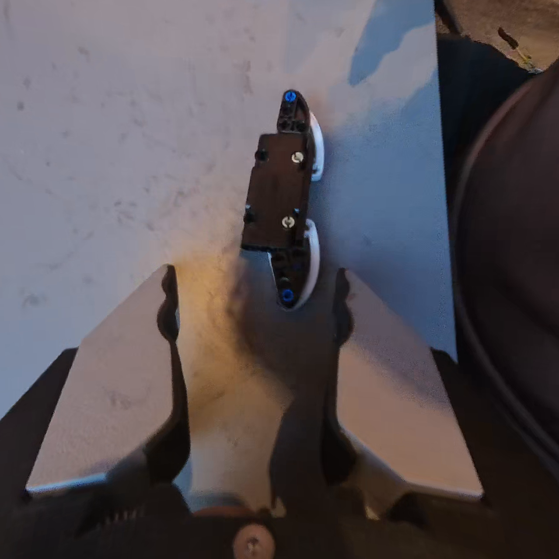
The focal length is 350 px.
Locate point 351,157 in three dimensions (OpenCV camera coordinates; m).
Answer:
(0.036, -0.062, 0.190)

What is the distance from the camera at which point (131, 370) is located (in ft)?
0.265

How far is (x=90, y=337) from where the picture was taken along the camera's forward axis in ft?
0.297

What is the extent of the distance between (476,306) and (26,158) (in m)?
0.269

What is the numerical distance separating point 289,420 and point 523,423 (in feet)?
0.607

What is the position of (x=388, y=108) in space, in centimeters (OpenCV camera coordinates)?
(5.9, -9.3, 20.5)

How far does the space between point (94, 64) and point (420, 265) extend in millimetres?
189

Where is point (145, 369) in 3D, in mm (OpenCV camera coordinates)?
(-32, 22, 81)

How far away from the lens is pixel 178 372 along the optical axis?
0.274ft

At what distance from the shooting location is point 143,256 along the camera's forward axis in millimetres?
151

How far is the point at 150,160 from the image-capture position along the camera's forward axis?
166 mm

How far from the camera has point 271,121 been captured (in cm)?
18.7

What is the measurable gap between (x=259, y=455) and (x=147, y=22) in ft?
0.723

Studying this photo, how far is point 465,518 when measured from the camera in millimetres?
57

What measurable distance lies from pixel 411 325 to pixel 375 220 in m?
0.054

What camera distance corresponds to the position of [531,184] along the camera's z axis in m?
0.215

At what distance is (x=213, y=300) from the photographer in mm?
152
